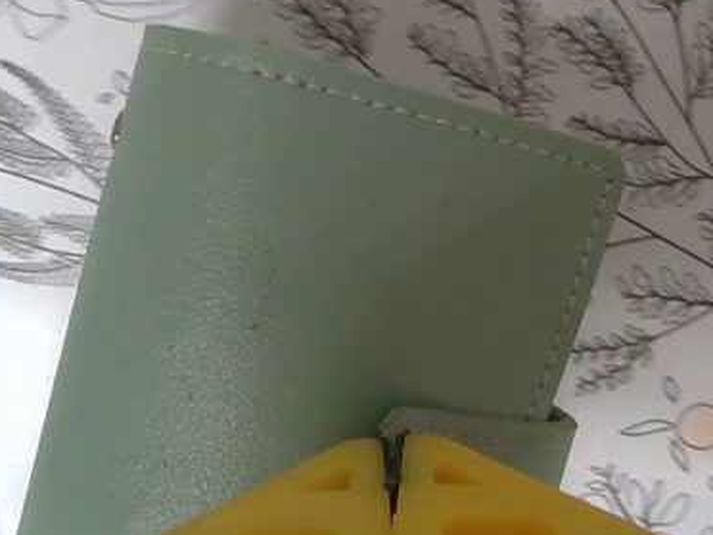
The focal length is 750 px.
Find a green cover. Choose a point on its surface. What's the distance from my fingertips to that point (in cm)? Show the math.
Where the fingertips would meet: at (390, 476), depth ≈ 9.3 cm
Green cover: at (330, 248), depth ≈ 9.6 cm
Ahead = object depth - fingertip depth = 9.6 - 9.3 = 0.3 cm
Right of the fingertips ≈ -0.8 cm
Down from the fingertips ≈ -2.8 cm
Straight-line distance = √(ahead² + right² + down²) = √(0.3² + (-0.8)² + (-2.8)²) = 2.9 cm
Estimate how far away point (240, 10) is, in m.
0.13
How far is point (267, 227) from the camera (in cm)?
9.5
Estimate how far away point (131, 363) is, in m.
0.10
